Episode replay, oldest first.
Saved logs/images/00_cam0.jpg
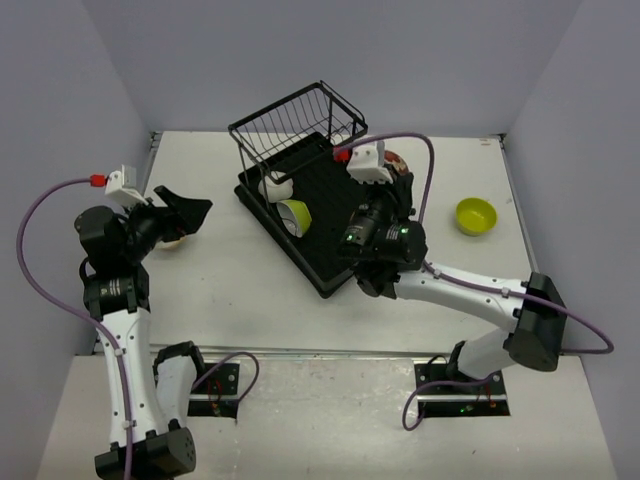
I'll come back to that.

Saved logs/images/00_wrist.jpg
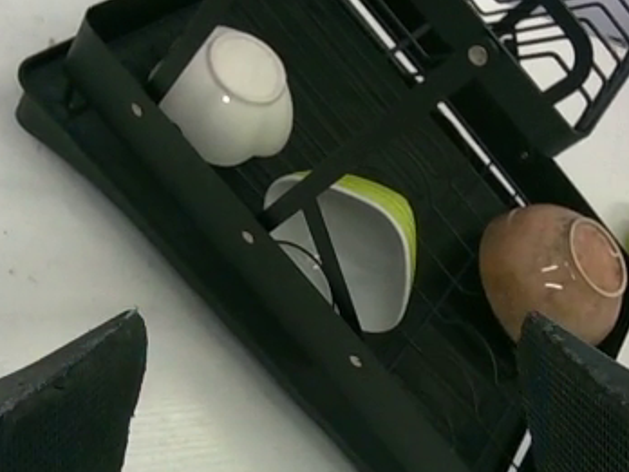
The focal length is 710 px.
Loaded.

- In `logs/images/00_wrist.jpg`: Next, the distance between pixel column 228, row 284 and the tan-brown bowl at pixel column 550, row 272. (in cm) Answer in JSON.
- {"answer_cm": 23.5}
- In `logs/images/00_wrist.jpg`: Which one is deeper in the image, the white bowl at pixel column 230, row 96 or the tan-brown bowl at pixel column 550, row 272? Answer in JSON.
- {"answer": "tan-brown bowl"}
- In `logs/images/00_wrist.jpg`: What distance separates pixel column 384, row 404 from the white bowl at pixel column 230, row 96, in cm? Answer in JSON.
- {"answer_cm": 20.7}
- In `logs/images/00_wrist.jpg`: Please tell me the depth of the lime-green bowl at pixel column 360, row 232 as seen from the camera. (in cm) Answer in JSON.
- {"answer_cm": 41.0}
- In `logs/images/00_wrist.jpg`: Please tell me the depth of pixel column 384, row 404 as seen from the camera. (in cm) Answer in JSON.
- {"answer_cm": 41.7}
